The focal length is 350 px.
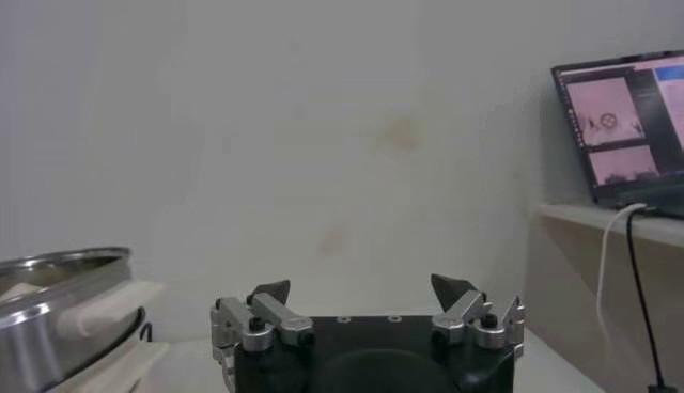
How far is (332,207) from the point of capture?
652 mm

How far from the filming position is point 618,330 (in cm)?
72.1

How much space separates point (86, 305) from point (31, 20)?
0.565 metres

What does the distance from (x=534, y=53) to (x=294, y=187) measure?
52.7cm

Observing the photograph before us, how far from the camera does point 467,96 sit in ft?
2.176

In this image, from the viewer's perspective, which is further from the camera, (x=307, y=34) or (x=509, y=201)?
(x=509, y=201)

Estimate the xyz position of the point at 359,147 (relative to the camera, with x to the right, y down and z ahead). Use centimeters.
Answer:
(2.7, -10.1, 64.7)

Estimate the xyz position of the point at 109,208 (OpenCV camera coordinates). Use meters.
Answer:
(-0.416, 0.010, 0.618)

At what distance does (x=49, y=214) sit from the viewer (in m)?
0.614

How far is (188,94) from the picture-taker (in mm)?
605

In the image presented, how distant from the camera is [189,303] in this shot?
63.8 centimetres

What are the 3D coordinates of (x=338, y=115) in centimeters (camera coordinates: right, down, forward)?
(-1.2, -15.8, 63.8)

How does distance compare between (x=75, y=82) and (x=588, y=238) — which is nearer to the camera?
(x=75, y=82)

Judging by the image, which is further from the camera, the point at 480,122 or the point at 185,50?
the point at 480,122

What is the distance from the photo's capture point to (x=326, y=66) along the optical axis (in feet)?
2.058

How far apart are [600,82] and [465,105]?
0.258m

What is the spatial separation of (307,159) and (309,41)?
0.208 meters

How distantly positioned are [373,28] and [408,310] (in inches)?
20.68

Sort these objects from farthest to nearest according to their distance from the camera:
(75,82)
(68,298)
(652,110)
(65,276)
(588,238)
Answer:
(588,238)
(652,110)
(75,82)
(65,276)
(68,298)

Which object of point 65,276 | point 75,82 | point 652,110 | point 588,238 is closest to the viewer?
point 65,276

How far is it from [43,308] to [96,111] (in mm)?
447

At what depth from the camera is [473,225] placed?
27.07 inches

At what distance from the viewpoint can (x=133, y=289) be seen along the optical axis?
0.327 meters
